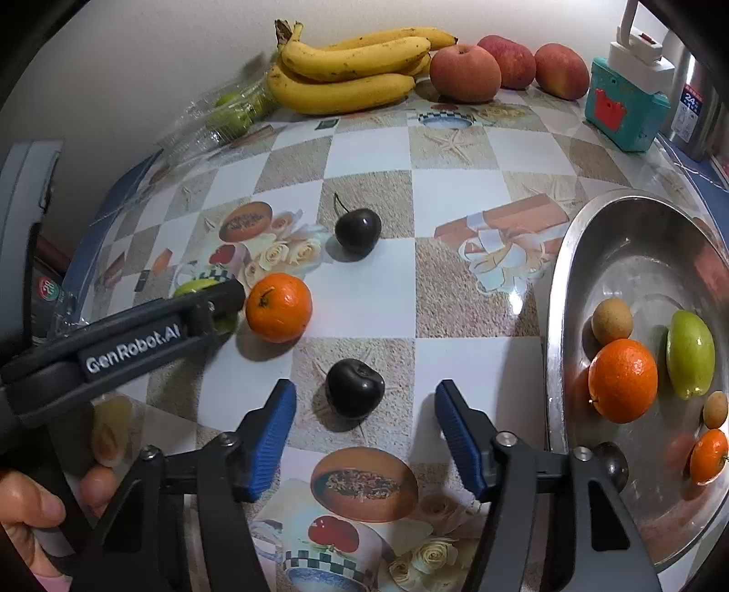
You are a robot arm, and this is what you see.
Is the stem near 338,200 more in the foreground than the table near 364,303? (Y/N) N
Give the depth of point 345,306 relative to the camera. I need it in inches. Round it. 6 in
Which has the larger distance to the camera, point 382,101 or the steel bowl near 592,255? point 382,101
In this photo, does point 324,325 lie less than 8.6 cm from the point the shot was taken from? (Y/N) N
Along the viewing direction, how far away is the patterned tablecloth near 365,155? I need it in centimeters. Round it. 20 cm
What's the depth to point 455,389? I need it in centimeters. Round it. 10 cm
